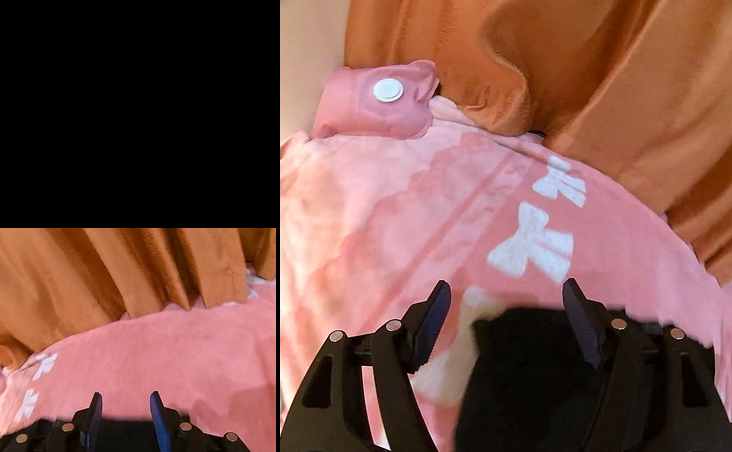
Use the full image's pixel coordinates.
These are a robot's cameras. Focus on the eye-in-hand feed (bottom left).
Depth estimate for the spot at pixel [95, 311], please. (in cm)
Looks like 37.6 cm.
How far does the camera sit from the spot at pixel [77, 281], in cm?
It's about 31.5 cm away.
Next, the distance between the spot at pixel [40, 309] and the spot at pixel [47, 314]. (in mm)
~22 mm
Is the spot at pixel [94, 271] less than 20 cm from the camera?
No
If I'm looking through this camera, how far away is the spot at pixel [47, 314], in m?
About 0.359 m.
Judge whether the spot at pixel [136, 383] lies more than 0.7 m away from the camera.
No
